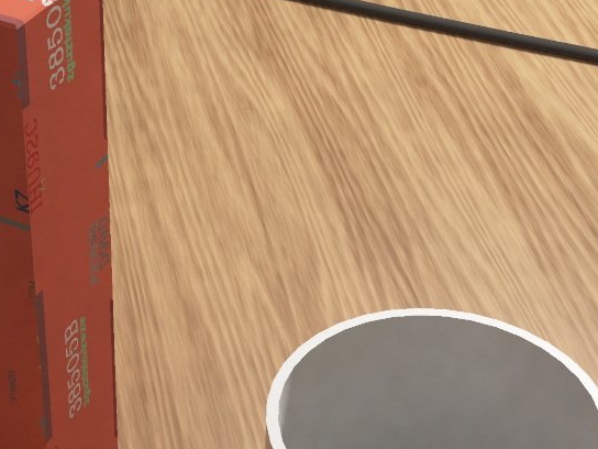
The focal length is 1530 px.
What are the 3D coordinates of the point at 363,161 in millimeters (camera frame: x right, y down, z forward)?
(26, -25, 618)

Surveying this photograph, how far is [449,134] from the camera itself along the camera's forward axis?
638 millimetres

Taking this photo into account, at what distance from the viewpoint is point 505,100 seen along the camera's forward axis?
0.662 m

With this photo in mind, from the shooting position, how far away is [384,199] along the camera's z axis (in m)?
0.597

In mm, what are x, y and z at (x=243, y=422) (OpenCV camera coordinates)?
(-18, 63, 491)

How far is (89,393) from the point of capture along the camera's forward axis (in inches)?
16.90

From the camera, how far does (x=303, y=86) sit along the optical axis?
0.665m

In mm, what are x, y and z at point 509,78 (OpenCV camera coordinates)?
(93, -65, 678)

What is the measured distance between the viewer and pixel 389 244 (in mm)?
573

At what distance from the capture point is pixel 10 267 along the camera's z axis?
0.382 metres

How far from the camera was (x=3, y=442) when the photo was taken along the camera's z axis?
0.420 m

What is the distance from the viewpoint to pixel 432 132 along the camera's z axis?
63.8 cm
